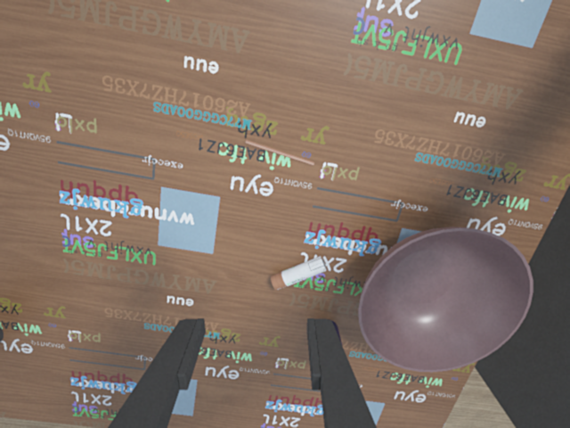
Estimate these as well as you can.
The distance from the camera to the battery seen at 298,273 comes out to 15.3 inches.
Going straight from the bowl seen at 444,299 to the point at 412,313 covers 1.7 inches.
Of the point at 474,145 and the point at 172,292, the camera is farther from the point at 172,292.
